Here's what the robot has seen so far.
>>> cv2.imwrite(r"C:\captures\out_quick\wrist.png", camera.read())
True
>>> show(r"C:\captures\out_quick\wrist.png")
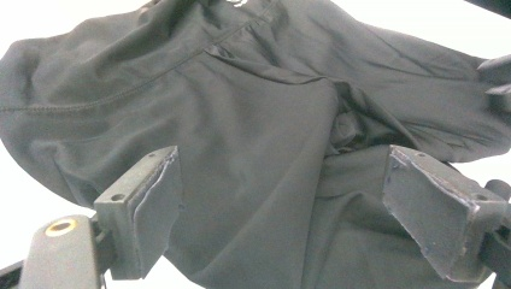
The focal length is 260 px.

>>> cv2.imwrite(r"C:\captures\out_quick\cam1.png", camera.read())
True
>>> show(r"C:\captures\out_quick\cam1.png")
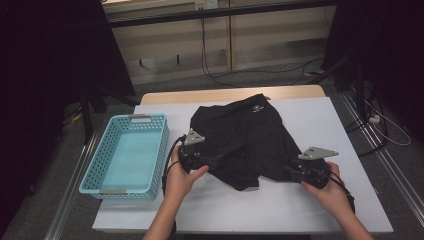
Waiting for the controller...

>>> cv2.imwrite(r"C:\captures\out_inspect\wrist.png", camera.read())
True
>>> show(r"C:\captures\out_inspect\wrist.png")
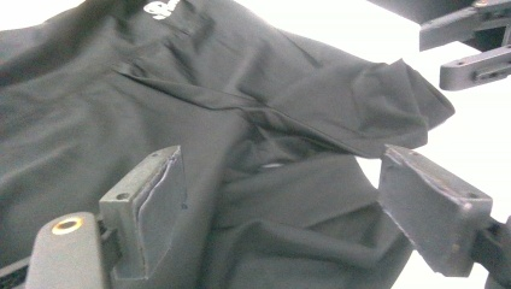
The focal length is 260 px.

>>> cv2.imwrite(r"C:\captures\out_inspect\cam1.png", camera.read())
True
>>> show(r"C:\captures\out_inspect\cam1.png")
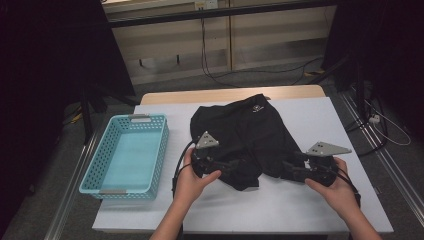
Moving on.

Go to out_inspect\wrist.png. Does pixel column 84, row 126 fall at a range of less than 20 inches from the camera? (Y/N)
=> Y
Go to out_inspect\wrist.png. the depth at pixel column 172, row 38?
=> 10.8 inches
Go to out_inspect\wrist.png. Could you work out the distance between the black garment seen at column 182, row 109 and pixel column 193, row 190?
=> 3.1 inches
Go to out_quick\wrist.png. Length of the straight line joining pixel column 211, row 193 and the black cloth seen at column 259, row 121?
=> 2.8 inches
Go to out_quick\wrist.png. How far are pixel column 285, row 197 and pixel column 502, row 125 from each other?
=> 8.5 inches
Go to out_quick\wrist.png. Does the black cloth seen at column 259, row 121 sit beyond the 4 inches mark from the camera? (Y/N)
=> Y
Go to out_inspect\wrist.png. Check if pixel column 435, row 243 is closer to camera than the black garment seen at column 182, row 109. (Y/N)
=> Y
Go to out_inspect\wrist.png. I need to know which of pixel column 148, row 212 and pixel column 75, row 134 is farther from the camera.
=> pixel column 75, row 134
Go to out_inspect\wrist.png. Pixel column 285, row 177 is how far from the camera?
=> 7.6 inches
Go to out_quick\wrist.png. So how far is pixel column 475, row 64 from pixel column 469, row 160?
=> 5.9 inches
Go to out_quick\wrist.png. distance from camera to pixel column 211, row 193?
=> 6.6 inches
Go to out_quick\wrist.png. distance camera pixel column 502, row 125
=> 9.1 inches
